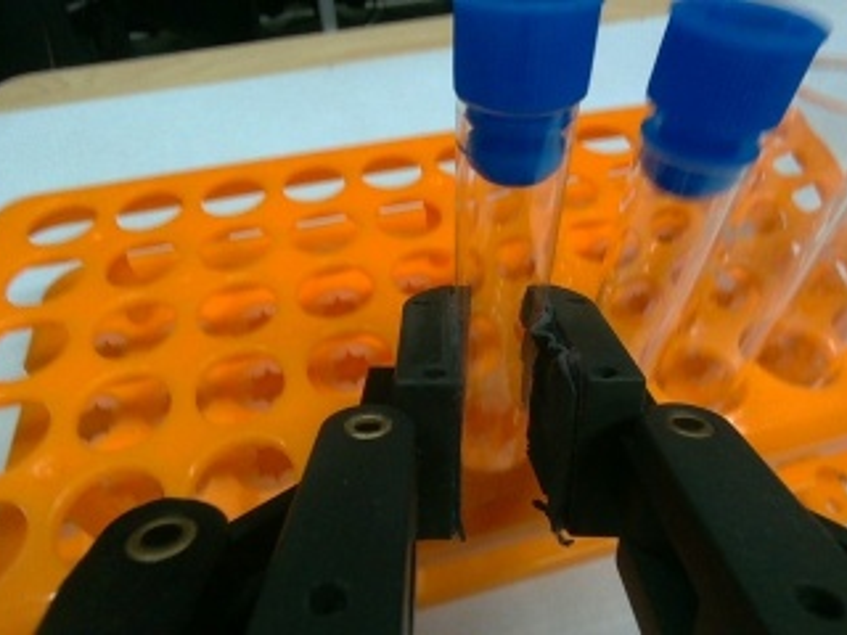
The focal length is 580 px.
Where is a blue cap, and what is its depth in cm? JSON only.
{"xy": [737, 51], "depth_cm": 5.1}
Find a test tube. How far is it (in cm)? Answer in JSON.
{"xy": [522, 41], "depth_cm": 5.6}
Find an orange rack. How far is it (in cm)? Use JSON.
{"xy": [168, 326], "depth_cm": 13.4}
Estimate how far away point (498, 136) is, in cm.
6.4
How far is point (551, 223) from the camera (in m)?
0.074
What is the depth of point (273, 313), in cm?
13.4
